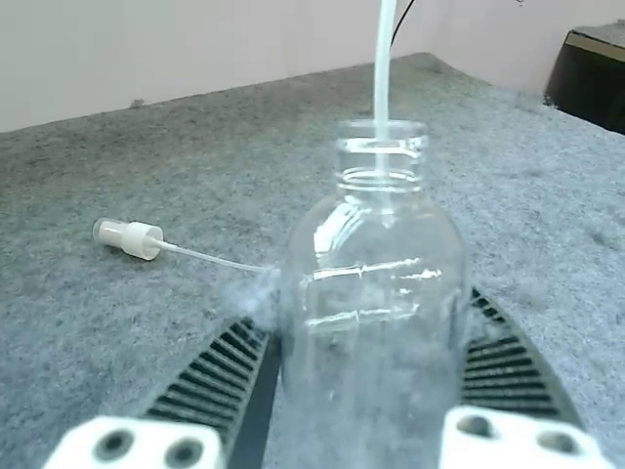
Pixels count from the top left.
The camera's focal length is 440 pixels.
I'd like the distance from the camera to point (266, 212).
About 348 millimetres.
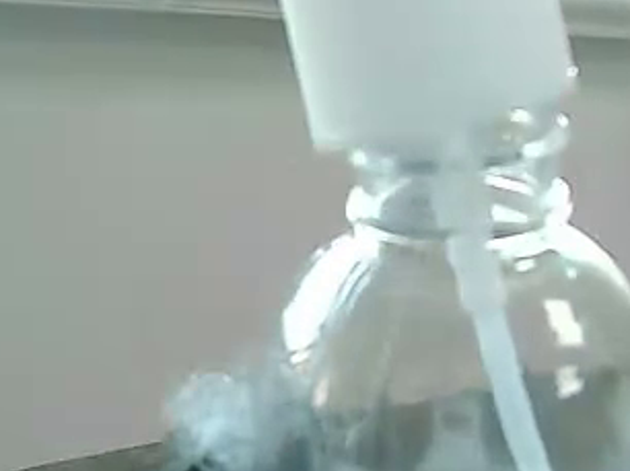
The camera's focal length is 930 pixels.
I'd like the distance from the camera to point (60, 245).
About 476 millimetres.
